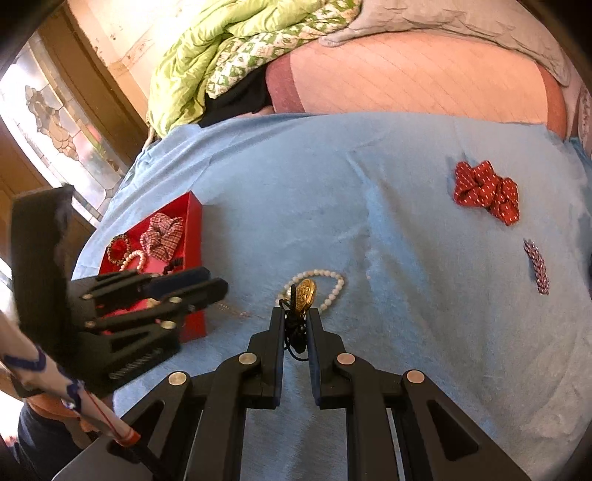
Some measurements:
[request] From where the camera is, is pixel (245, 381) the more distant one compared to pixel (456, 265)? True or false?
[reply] False.
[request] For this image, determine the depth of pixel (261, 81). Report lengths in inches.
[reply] Its depth is about 19.0 in.
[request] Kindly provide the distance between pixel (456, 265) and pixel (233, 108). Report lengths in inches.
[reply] I'd say 26.3 in.
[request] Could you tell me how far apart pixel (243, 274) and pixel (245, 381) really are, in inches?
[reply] 7.5 in or so.
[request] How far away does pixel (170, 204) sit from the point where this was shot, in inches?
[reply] 13.5 in or so.
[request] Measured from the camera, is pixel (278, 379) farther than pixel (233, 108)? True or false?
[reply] False.
